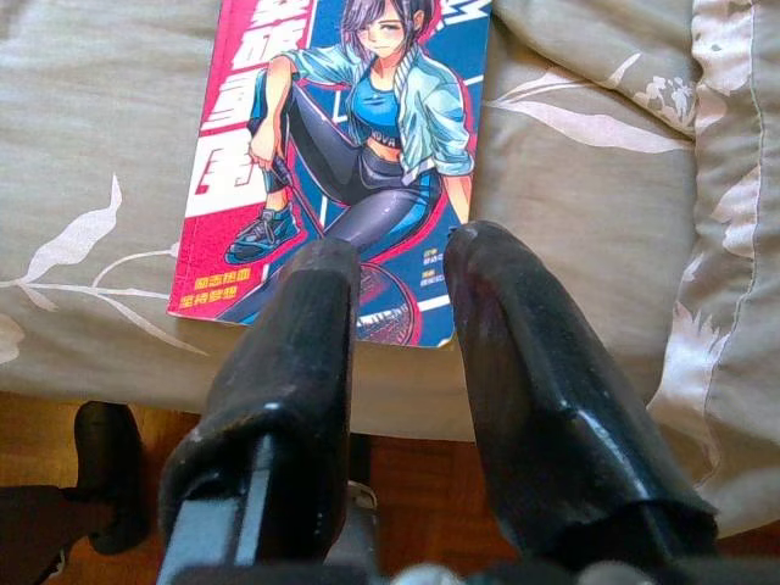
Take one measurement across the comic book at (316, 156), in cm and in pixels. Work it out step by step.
Real size ≈ 14.4 cm
Opposite edges: (197, 141), (471, 176)
Size in pixels = √((471 - 197)² + (176 - 141)²) = 276 px
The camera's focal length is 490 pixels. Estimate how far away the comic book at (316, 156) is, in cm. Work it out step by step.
Distance = focal length · real size / size in pixels = 490 · 14.4 / 276 = 25.6 cm
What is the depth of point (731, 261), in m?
0.205
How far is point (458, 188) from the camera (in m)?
0.241
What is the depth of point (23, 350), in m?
0.269
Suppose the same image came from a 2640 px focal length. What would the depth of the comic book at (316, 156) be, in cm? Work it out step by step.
Distance = focal length · real size / size in pixels = 2640 · 14.4 / 276 = 137.7 cm
